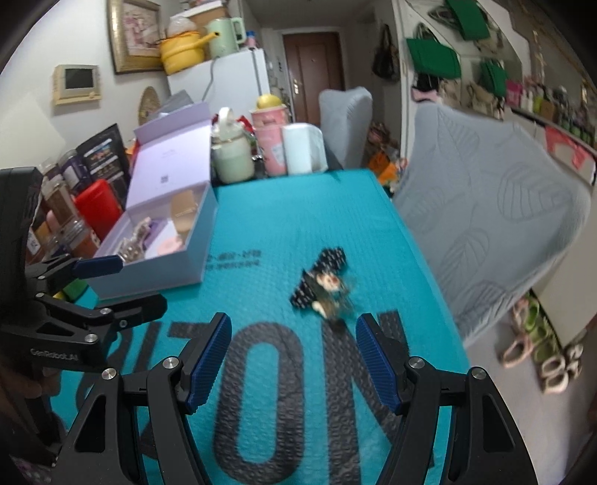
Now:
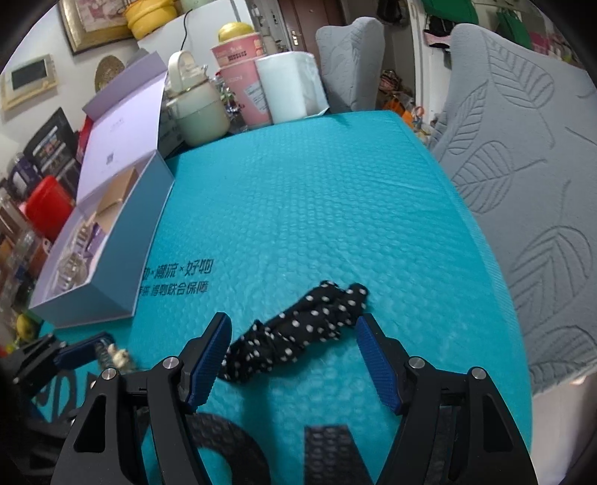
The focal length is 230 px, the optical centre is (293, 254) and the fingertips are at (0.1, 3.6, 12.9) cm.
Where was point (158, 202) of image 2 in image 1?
[211, 217]
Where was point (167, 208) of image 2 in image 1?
[217, 222]
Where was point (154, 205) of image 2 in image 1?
[209, 218]
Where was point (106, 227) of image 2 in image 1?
[182, 227]
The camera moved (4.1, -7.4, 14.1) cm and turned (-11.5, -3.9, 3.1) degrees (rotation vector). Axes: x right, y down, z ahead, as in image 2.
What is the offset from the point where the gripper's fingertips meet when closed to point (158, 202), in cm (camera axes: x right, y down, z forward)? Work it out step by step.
Same point in image 1: (211, 217)
Lens distortion: too large to triangulate
Depth ≈ 25.3 cm
Right of the camera ≈ -17.3 cm
Down from the camera ≈ -6.7 cm
From the fingertips = (right, down, depth) - fingertips = (-17.3, -6.7, 25.3) - (0.1, 3.6, 12.9) = (-17.4, -10.3, 12.4) cm
Between the fingers? no
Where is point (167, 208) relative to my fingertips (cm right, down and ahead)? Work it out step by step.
Same point in image 1: (217, 222)
Lens distortion: too large to triangulate
Depth ≈ 25.8 cm
Right of the camera ≈ -16.1 cm
Down from the camera ≈ -5.9 cm
From the fingertips = (right, down, depth) - fingertips = (-16.1, -5.9, 25.8) - (0.1, 3.6, 12.9) = (-16.2, -9.5, 12.9) cm
Between the fingers? no
